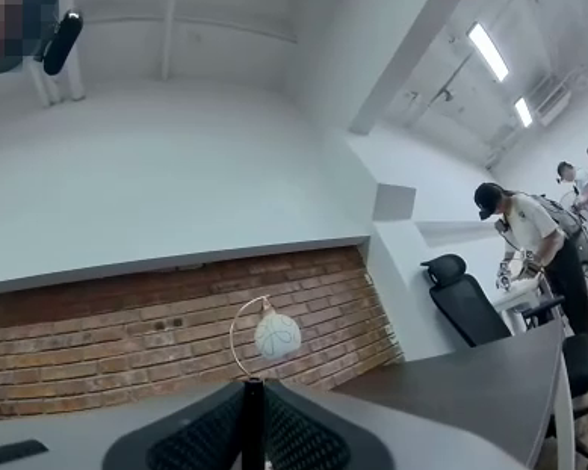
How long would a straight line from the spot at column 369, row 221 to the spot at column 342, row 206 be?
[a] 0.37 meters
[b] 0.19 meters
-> b
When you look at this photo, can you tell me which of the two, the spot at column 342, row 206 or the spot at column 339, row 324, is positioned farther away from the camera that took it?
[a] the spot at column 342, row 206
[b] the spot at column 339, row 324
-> a
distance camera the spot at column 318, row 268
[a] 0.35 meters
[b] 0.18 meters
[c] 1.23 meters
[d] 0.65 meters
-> c
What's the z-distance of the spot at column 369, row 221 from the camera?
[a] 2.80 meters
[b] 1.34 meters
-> b
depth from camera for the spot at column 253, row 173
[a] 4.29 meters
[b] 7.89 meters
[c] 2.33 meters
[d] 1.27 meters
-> d
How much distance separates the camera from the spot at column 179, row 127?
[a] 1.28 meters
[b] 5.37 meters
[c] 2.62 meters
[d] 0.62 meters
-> a
